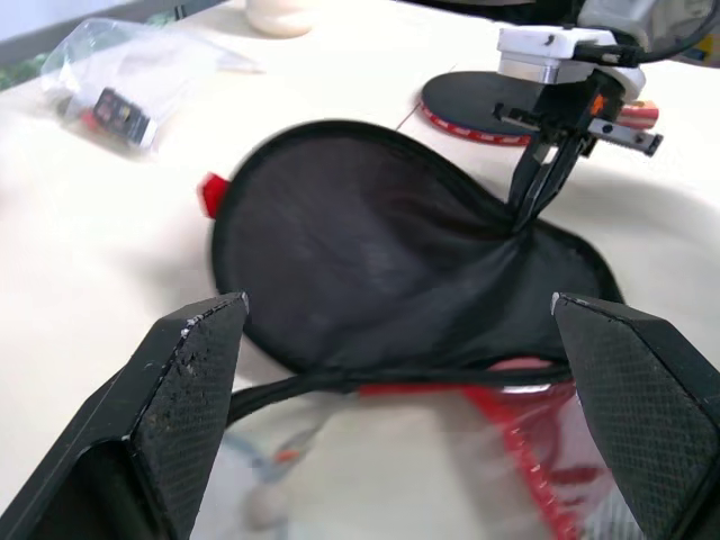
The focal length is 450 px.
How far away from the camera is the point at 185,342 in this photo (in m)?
0.072

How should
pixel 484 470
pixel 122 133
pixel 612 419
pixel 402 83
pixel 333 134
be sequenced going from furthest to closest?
pixel 402 83, pixel 122 133, pixel 333 134, pixel 484 470, pixel 612 419

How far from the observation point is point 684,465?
62 mm

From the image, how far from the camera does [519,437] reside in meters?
0.235

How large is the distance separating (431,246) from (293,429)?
5.93 inches

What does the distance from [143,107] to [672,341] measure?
448 millimetres

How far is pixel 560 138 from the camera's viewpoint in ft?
0.953

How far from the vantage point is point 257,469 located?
8.57 inches

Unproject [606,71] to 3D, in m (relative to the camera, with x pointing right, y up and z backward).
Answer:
(0.151, 0.123, -0.266)

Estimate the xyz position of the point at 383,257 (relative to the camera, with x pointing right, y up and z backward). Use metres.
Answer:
(0.016, 0.011, -0.295)

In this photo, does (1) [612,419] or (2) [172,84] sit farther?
(2) [172,84]

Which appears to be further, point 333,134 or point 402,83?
point 402,83

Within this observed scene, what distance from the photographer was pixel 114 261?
30.7cm

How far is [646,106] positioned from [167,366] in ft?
1.867

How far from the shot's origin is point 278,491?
21.2 centimetres

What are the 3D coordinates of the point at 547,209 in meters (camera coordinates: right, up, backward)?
(0.159, 0.054, -0.372)

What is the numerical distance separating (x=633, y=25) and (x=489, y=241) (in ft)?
0.518

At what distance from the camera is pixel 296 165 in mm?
275

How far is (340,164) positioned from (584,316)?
0.762ft

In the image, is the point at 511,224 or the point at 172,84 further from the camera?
the point at 172,84

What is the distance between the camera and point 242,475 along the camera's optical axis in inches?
8.50

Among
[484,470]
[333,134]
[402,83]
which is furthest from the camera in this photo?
[402,83]

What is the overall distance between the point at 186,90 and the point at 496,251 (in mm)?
346
